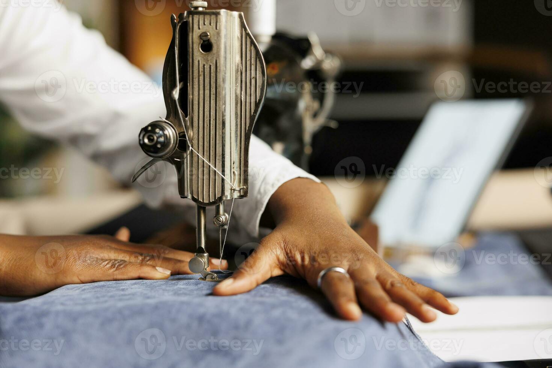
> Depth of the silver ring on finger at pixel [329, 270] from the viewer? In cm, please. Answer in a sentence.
The range from the camera to the silver ring on finger at pixel [329, 270] is 47.0 cm.
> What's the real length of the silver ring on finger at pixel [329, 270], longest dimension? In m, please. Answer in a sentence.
The estimate for the length of the silver ring on finger at pixel [329, 270] is 0.020 m.
